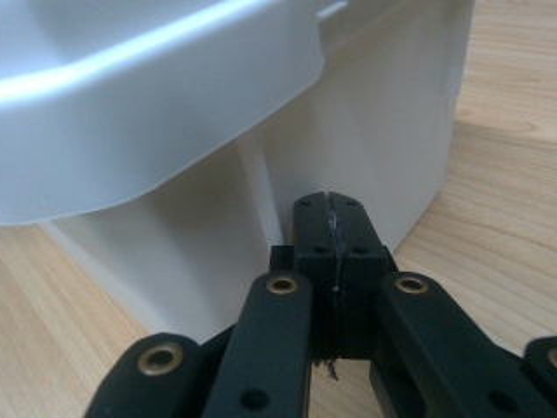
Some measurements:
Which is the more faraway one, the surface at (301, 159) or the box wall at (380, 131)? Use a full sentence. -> Checking the surface at (301, 159) against the box wall at (380, 131), the farther from the camera turns out to be the box wall at (380, 131).
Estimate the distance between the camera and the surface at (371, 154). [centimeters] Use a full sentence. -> The distance from the camera to the surface at (371, 154) is 12.8 cm.
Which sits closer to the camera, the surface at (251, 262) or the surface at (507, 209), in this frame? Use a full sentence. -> Depth-wise, of the surface at (251, 262) and the surface at (507, 209), the nearer is the surface at (251, 262).
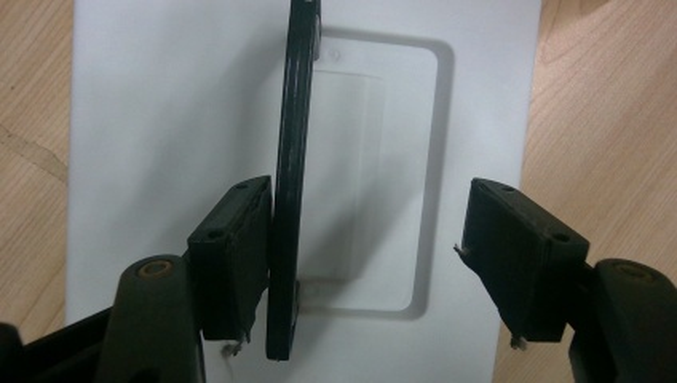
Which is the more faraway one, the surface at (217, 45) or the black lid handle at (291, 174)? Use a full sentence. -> Checking the surface at (217, 45) against the black lid handle at (291, 174), the farther from the camera turns out to be the surface at (217, 45).
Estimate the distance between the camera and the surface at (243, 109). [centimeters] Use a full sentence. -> The distance from the camera to the surface at (243, 109) is 14.0 cm.
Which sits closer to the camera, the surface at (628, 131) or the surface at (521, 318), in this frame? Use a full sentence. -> Depth-wise, of the surface at (628, 131) and the surface at (521, 318), the nearer is the surface at (521, 318).
